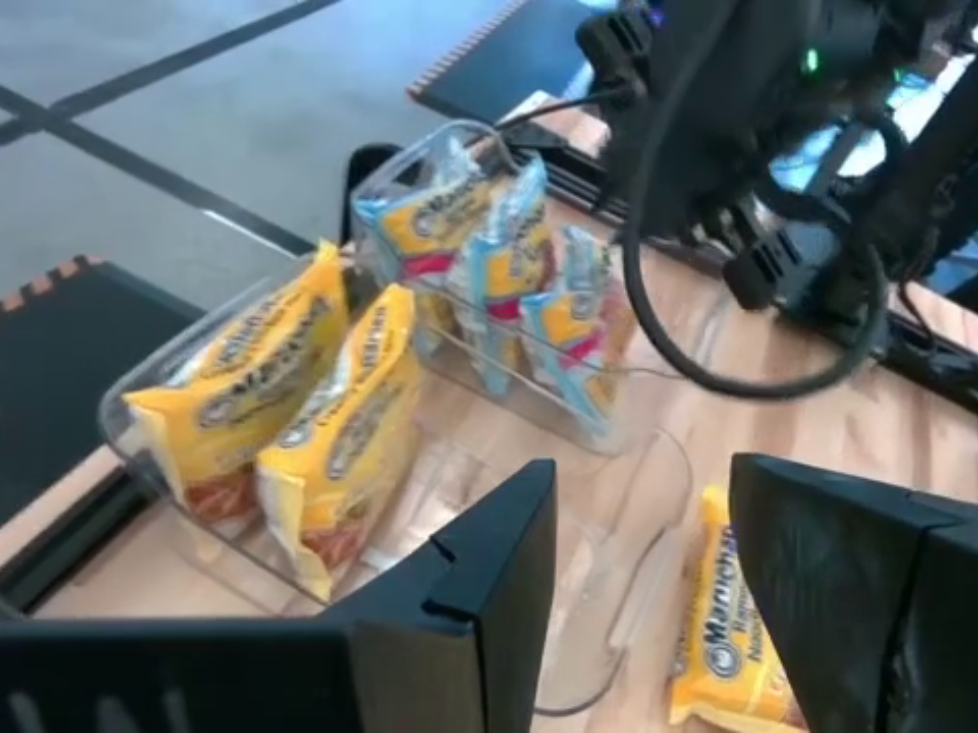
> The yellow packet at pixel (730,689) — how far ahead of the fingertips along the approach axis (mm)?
193mm
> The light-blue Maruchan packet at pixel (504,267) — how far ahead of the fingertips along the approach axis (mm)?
346mm
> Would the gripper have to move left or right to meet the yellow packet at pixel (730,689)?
Right
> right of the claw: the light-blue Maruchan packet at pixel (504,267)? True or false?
False
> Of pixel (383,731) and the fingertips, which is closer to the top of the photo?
The fingertips
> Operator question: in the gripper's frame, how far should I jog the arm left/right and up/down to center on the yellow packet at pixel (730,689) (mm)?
Right: 74mm / down: 240mm
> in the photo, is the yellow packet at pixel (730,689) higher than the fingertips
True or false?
False
